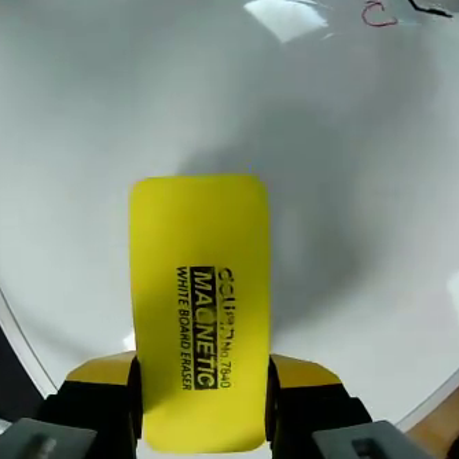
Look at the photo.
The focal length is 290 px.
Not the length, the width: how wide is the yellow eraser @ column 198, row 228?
43 mm

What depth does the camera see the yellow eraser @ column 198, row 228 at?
89 mm

